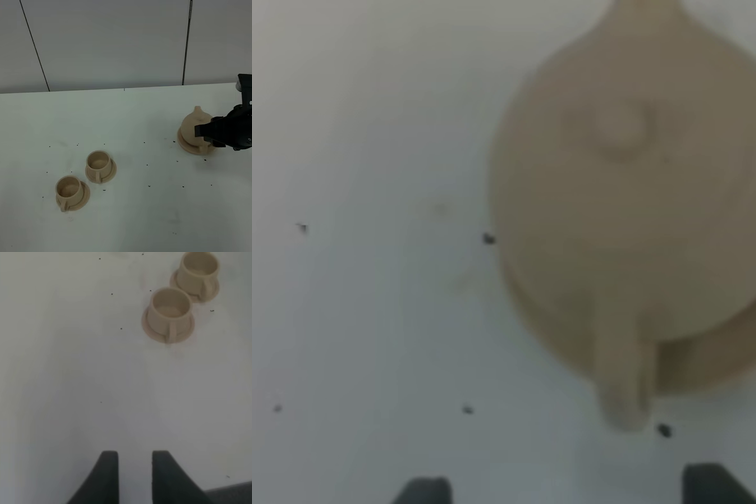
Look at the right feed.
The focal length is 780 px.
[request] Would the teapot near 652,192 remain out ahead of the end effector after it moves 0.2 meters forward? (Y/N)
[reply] N.
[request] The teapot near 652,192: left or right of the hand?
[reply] The side of the gripper that the teapot near 652,192 is on is the right.
